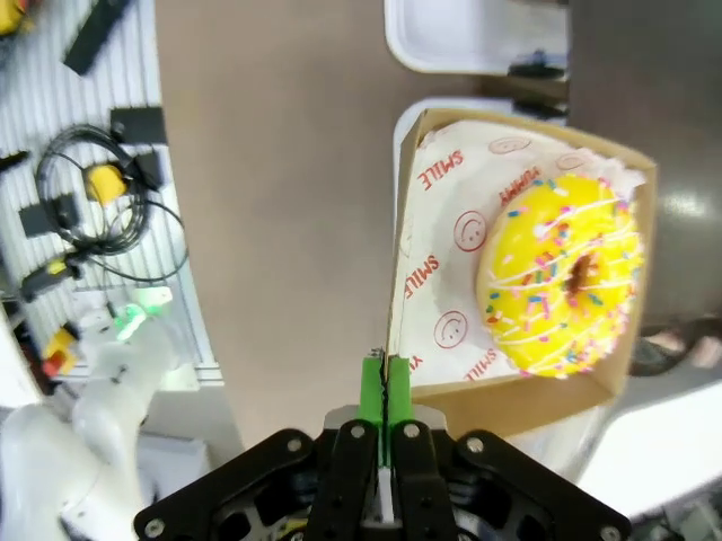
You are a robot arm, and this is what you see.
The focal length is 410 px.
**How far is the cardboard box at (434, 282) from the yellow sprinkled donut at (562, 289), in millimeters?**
Roughly 51 mm.

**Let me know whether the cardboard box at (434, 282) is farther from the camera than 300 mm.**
Nope.

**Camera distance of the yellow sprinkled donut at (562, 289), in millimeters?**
Roughly 142 mm.

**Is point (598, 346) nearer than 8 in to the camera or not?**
Yep.

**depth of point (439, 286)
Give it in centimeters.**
Roughly 16.4 cm.

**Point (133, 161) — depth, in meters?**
Roughly 0.509 m.

